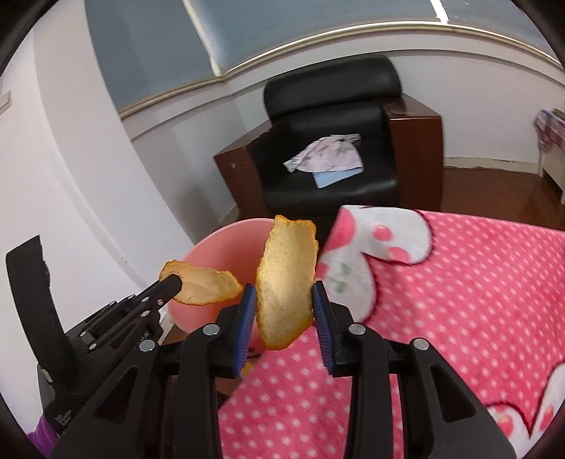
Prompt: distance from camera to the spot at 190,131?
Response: 45 inches.

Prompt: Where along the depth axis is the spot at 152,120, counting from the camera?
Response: 34 inches.

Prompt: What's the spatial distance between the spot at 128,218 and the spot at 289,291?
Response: 32 inches.

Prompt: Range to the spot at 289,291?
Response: 5 inches.

